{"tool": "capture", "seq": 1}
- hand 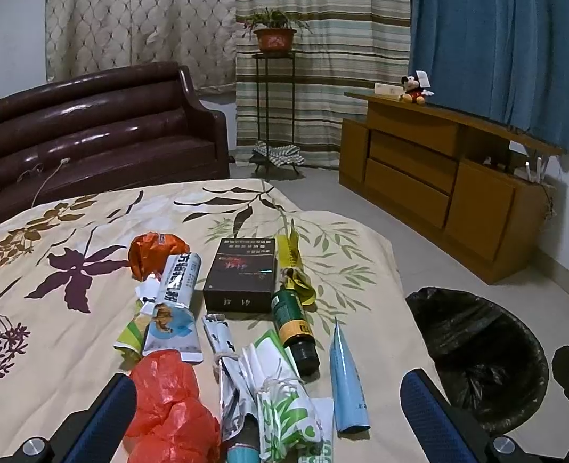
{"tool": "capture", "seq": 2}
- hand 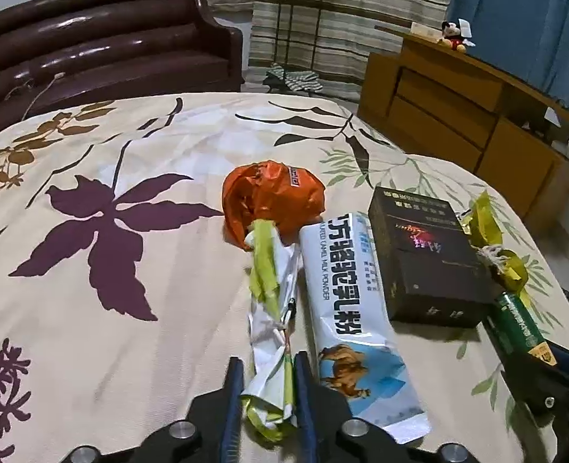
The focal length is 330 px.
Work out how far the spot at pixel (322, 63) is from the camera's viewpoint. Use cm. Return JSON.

{"result_cm": 214.9}

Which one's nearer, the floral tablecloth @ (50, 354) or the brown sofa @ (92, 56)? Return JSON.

{"result": "floral tablecloth"}

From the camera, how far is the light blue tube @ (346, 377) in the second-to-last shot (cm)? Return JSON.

{"result_cm": 18.4}

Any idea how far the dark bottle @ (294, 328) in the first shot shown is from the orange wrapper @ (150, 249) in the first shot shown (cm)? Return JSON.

{"result_cm": 15.7}

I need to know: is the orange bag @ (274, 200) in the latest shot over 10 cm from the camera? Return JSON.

{"result": true}

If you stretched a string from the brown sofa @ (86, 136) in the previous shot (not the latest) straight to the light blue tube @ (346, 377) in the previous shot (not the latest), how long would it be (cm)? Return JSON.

{"result_cm": 239.9}

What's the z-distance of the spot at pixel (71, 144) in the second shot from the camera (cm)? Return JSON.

{"result_cm": 24.9}

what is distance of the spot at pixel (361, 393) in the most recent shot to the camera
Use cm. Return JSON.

{"result_cm": 10.3}

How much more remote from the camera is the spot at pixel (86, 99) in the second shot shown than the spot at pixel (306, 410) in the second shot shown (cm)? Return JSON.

{"result_cm": 127.7}

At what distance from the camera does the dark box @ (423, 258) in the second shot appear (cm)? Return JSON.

{"result_cm": 15.3}

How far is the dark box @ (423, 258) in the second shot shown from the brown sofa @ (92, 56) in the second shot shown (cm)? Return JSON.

{"result_cm": 220.8}

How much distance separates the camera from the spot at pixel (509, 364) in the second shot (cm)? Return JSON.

{"result_cm": 12.3}

